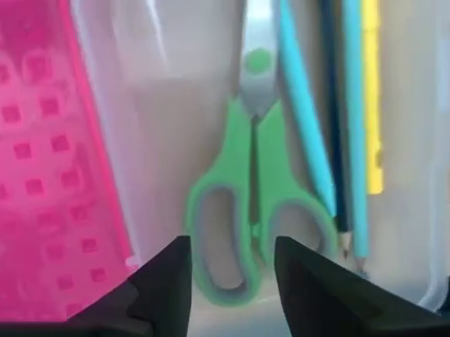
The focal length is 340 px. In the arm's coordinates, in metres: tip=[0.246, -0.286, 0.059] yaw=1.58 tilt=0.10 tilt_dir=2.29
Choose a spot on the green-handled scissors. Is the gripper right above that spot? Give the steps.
Green-handled scissors: pixel (274, 169)
Going straight down, the gripper lands at: (215, 197)
Gap right in the image ≈ 0.025 m
Gap up in the image ≈ 0.016 m
Image right, in the arm's axes = (cos(yaw), sin(yaw)) = (cos(1.58), sin(1.58)) = (-0.009, 1.000)
Image up, in the arm's axes = (-sin(yaw), cos(yaw)) = (-1.000, -0.009)
Move = gap right × image right + gap up × image up = 0.025 × (-0.009, 1.000) + 0.016 × (-1.000, -0.009) = (-0.016, 0.025) m
Target = tip + move = (0.246, -0.286) + (-0.016, 0.025) = (0.230, -0.261) m
Length of the move = √((-0.016)² + 0.025²) = 0.030 m
Lined up (within 0.02 m)? 0.030 ≥ 0.02, so no
